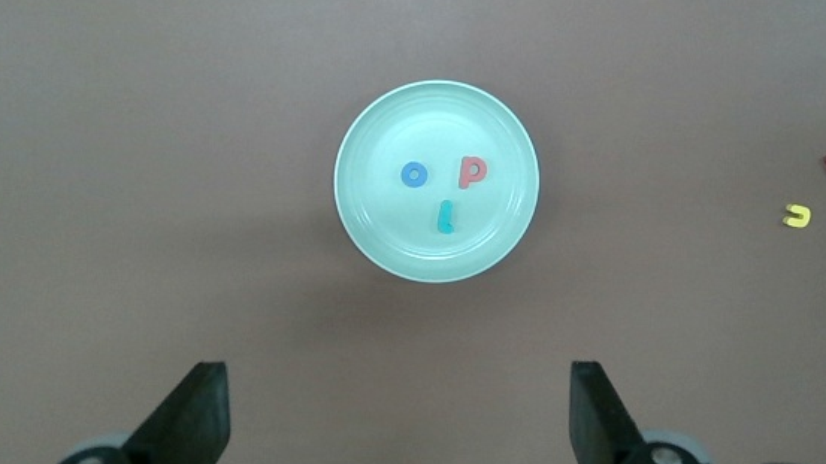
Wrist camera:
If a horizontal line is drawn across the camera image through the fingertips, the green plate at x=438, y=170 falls above it.
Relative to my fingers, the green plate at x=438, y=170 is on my right.
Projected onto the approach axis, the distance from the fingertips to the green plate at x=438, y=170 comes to 42 centimeters.
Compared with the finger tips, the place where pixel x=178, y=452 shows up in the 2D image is lower.
